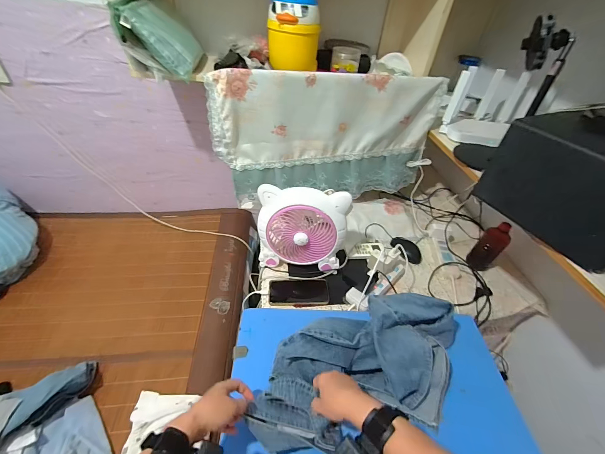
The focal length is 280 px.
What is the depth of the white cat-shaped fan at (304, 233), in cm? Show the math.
Endpoints: (257, 227), (347, 227)
Physical size ≈ 24.4 cm
Apparent size = 347 - 257 = 90 px
Depth = focal length · physical size / apparent size = 280 · 24.4 / 90 = 75.9 cm
